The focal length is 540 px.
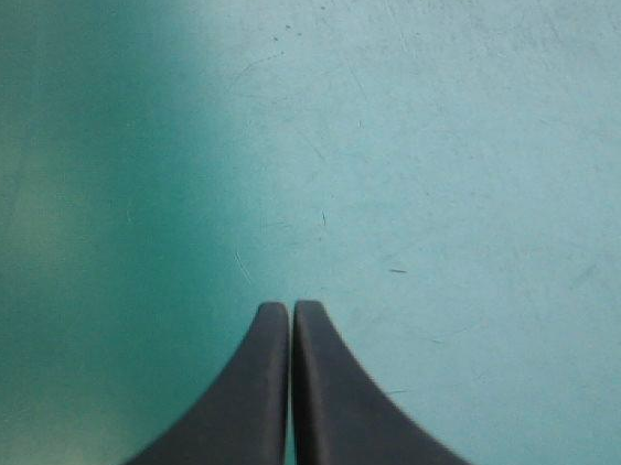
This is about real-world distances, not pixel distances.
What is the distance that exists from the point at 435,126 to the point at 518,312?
0.123 meters

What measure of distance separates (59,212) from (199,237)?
0.086 metres

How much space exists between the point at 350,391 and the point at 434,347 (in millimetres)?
223

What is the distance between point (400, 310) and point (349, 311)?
0.092 feet

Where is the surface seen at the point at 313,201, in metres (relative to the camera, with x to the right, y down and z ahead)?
(0.002, -0.019, 0.326)

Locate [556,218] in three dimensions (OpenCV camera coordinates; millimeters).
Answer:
(142, -8, 323)

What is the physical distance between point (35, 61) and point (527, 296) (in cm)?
34.6

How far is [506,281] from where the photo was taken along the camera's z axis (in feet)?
1.012

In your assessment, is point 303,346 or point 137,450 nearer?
point 303,346

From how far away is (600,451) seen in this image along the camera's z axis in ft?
0.910

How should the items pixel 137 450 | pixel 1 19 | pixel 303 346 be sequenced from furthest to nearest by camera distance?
pixel 1 19
pixel 137 450
pixel 303 346

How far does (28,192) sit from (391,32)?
25.9cm

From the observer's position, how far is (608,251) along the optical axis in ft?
1.037

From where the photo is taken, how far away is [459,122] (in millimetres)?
347

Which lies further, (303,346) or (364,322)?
(364,322)

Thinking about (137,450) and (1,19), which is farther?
(1,19)

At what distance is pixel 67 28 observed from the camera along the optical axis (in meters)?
0.375

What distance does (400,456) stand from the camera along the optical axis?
6.6 cm

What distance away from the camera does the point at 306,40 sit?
37.2 cm

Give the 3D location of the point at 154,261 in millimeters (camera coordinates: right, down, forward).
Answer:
(-89, 17, 311)

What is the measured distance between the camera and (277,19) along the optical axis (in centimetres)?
37.9

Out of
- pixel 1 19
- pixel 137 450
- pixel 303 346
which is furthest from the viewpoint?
pixel 1 19

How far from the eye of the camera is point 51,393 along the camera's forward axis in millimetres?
284
